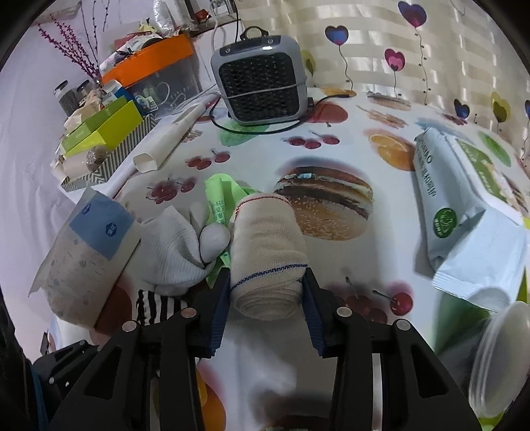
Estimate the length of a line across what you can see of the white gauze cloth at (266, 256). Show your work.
Physical size ≈ 4.3 cm
Opposite edges: (230, 256), (306, 256)
Size in the image = 306 − 230 = 76 px
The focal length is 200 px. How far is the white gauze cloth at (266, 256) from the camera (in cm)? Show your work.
Depth = focal length × physical size / size in the image = 200 × 4.3 / 76 = 11.3 cm
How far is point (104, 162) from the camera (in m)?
0.32
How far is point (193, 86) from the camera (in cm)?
50.4
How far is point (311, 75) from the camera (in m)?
0.36
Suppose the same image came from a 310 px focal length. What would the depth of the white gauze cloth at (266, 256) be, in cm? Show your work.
Depth = focal length × physical size / size in the image = 310 × 4.3 / 76 = 17.5 cm
